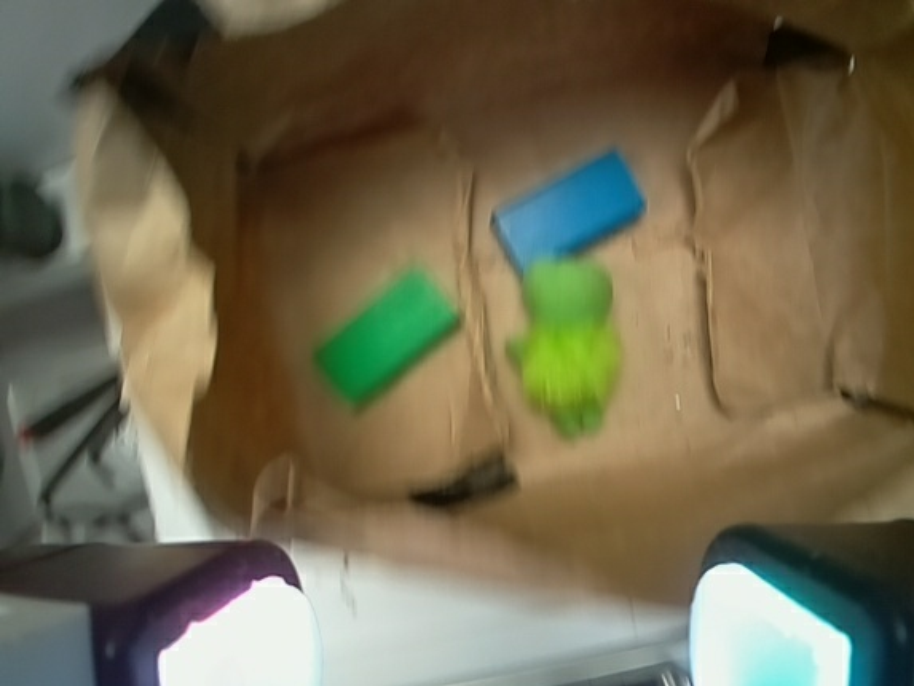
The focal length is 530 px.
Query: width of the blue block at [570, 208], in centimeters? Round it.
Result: 3 cm
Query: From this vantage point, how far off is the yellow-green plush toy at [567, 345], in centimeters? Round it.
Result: 22 cm
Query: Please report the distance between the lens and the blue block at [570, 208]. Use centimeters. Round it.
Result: 23 cm
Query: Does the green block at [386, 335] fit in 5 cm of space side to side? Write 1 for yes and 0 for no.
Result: 1
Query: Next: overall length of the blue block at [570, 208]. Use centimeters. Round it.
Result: 7 cm
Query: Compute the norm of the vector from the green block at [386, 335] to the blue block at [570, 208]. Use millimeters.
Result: 100 mm
